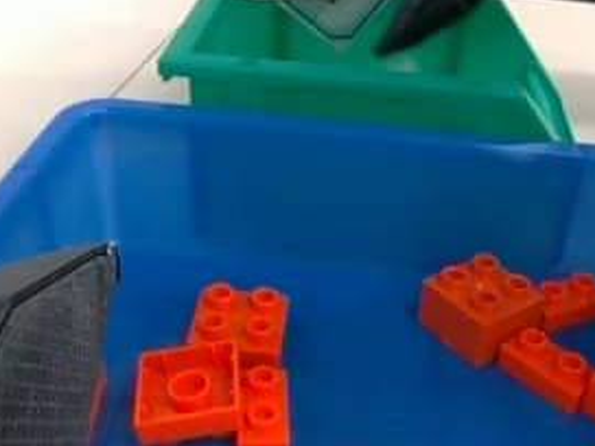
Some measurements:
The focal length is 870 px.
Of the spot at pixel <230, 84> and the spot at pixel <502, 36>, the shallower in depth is the spot at pixel <230, 84>.
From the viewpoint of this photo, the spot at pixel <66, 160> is 11.7 inches away.
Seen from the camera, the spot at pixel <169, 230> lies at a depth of 13.1 inches.
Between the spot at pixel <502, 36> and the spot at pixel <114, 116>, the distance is 7.2 inches.
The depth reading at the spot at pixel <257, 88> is 12.6 inches.
